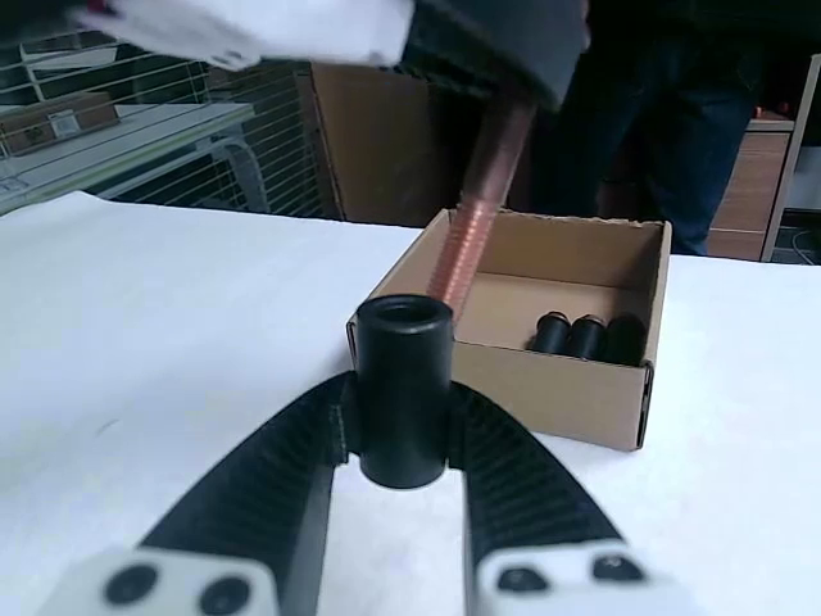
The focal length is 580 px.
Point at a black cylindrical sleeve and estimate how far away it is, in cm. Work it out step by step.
Pixel: (404, 392)
Edge pixels: (404, 295), (404, 488)
Apparent span = 488 - 295 = 193 px
Real span ~ 4.3 cm
Depth = focal length * real span / apparent span = 580 * 4.3 / 193 = 12.9 cm
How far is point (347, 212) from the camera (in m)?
1.267
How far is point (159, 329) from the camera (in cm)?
40.7
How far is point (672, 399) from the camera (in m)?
0.304
